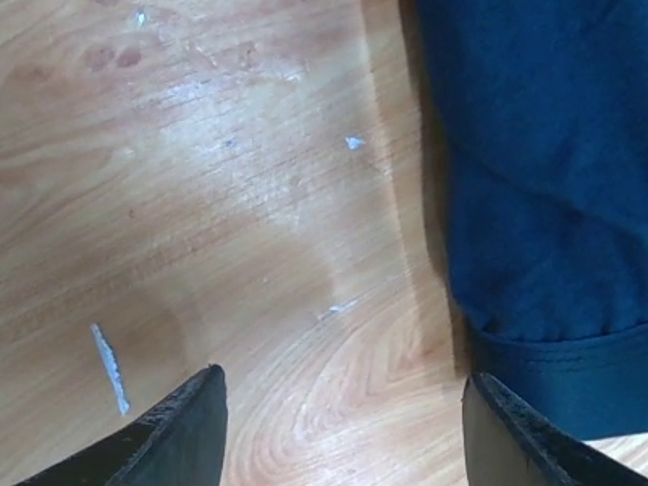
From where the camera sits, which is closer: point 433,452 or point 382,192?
point 382,192

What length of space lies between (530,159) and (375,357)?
0.065 m

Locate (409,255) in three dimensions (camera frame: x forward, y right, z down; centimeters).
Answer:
(17.5, 2.2, 0.3)

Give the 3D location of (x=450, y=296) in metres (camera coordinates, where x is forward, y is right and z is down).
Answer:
(0.187, 0.034, 0.015)

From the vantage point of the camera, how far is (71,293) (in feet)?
0.445

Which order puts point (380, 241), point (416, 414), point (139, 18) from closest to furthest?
point (139, 18) → point (380, 241) → point (416, 414)

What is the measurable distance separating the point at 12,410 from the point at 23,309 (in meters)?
0.022

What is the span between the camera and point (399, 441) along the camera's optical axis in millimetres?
196

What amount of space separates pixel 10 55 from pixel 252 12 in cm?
4.4

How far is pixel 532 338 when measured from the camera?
165mm

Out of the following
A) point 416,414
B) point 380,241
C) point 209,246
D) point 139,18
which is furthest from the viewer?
point 416,414

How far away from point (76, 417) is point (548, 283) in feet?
0.355

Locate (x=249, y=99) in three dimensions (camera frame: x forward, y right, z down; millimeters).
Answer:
(141, -14, -28)

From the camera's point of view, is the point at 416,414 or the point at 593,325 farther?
the point at 416,414

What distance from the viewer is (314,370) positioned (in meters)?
0.172

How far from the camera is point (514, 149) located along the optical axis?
0.480 ft

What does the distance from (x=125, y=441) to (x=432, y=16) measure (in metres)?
0.098

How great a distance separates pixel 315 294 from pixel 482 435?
0.184 ft

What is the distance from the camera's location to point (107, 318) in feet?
0.462

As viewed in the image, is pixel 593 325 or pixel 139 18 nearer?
pixel 139 18

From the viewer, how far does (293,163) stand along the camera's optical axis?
0.150 meters

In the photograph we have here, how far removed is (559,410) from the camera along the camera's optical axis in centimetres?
17.2

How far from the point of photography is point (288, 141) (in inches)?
5.83
